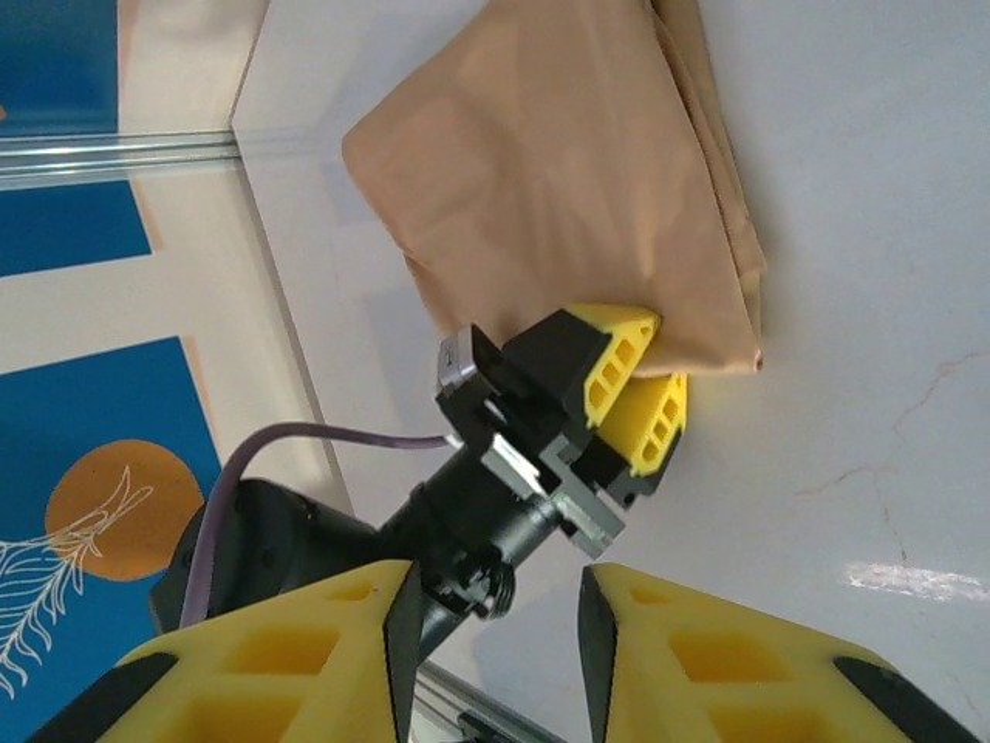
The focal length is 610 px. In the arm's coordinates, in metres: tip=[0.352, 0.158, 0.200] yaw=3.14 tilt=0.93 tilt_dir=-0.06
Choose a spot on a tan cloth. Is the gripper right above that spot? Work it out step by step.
Tan cloth: at (548, 169)
Spot straight below the gripper: (962, 337)
Error right in the image ≈ -0.182 m
Error up in the image ≈ 0.038 m
Image right, in the arm's axes = (cos(yaw), sin(yaw)) = (cos(3.14), sin(3.14)) = (-1.000, 0.002)
Image up, in the arm's axes = (-sin(yaw), cos(yaw)) = (-0.002, -1.000)
Move = error right × image right + error up × image up = -0.182 × (-1.000, 0.002) + 0.038 × (-0.002, -1.000) = (0.182, -0.038) m
Target = tip + move = (0.352, 0.158) + (0.182, -0.038) = (0.534, 0.120) m
Distance to move = √(0.182² + (-0.038)²) = 0.186 m
Lined up (within 0.02 m)? 0.186 ≥ 0.02, so no
